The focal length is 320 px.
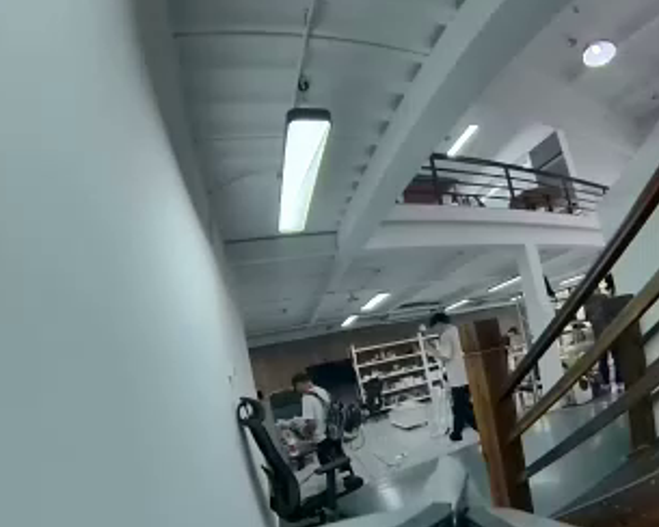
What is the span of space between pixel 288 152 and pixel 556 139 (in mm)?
5850

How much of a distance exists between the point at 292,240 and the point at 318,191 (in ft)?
2.887

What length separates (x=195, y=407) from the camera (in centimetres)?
114.2

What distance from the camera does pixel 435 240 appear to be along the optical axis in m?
3.604

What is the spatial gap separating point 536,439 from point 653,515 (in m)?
2.518

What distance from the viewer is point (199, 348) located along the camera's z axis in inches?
57.35

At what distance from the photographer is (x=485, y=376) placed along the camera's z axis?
126.8 cm

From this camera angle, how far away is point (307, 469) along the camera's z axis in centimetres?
206.5

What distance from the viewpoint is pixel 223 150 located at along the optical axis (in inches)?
80.75

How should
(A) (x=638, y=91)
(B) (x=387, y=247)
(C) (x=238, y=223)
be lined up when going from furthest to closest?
(A) (x=638, y=91) → (B) (x=387, y=247) → (C) (x=238, y=223)

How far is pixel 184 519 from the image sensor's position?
676 mm

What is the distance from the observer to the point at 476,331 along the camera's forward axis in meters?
1.332

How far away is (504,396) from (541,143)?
20.299ft

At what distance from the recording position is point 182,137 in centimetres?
160.1

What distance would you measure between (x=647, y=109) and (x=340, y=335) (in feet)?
26.065

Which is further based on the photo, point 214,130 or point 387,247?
point 387,247

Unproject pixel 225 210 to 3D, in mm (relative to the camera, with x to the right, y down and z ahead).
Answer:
(-805, -418, 2729)

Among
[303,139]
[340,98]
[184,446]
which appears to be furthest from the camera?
[340,98]

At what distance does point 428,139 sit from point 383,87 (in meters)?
0.374

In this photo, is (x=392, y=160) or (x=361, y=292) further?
(x=361, y=292)

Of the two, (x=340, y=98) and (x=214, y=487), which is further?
(x=340, y=98)

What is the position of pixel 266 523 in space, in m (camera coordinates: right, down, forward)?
(-0.500, 1.503, 1.659)

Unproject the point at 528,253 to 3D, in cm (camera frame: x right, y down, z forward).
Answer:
(252.6, -24.0, 377.8)
